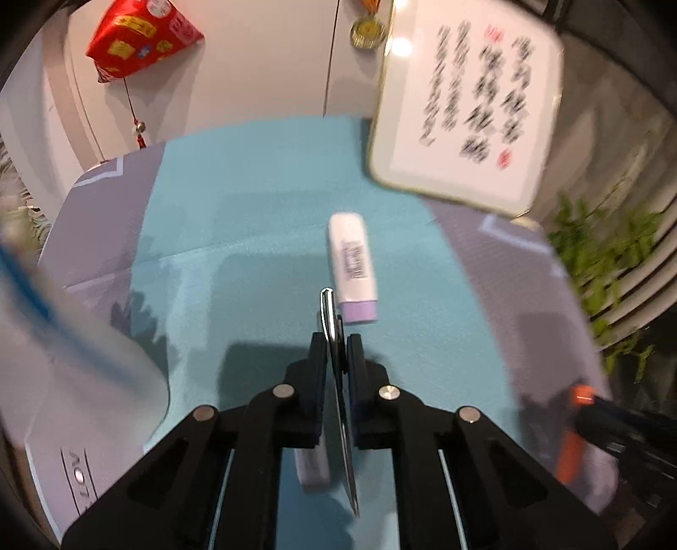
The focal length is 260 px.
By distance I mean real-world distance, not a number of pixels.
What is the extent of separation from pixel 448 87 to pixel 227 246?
0.751 ft

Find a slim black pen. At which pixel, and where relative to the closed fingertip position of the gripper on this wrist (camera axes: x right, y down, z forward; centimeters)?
(334,334), offset (-0.3, -0.7, -0.7)

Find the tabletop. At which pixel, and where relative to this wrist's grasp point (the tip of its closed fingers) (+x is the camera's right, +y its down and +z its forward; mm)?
(253,236), offset (-64, -64, 52)

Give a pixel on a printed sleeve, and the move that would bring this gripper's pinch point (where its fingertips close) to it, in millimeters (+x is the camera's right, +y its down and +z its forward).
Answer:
[312,468], offset (-15, 69, -18)

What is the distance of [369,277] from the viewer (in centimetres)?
16.0

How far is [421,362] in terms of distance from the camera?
0.152 metres

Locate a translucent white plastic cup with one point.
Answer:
(80, 338)

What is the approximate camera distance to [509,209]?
0.233 metres

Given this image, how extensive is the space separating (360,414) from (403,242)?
15.2 cm

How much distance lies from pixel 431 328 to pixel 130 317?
0.690ft

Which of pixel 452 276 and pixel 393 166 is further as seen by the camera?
pixel 393 166

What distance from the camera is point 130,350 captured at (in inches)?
3.88

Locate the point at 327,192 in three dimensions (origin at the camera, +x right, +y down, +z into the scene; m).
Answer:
(-0.011, -0.072, 0.215)

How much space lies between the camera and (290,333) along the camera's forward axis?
0.151 m

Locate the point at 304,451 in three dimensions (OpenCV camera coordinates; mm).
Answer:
(-19, 95, 116)

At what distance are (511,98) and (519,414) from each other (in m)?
0.277

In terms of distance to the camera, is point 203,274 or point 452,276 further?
point 452,276

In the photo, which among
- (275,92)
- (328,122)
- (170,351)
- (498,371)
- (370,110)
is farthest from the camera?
(370,110)

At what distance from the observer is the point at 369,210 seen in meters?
0.211

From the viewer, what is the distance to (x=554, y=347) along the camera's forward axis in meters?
0.166

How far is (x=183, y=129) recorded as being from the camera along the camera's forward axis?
397 mm
